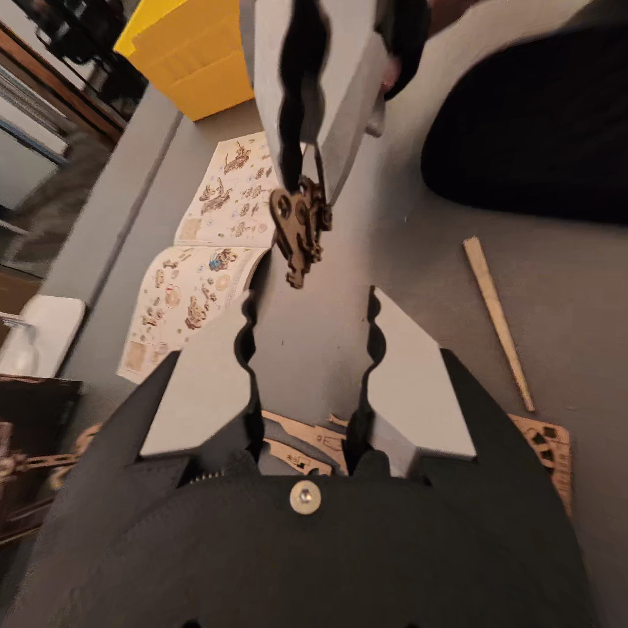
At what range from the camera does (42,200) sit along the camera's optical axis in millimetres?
2923

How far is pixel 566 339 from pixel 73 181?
3910mm

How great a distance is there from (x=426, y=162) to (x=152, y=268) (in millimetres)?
277

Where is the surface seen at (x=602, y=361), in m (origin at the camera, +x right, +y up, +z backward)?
(0.140, -0.023, -0.128)

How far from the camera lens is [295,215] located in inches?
4.82

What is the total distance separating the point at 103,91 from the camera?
1760 millimetres

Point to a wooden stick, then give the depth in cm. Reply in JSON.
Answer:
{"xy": [496, 319], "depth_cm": 14.8}

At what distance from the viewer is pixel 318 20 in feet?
0.441

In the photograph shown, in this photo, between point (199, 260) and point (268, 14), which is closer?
point (268, 14)

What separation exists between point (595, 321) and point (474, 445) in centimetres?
13.0

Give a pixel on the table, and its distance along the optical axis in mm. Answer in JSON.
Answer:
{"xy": [391, 258], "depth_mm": 191}

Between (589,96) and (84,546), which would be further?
(589,96)

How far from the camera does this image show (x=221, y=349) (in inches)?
3.62

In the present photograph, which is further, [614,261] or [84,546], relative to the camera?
[614,261]

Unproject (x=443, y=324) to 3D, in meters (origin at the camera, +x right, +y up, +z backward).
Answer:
(0.080, -0.006, -0.162)

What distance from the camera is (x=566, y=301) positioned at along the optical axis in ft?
0.464

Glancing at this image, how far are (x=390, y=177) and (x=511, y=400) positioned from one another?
180mm

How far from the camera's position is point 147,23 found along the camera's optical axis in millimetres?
338

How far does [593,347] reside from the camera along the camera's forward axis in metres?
0.131
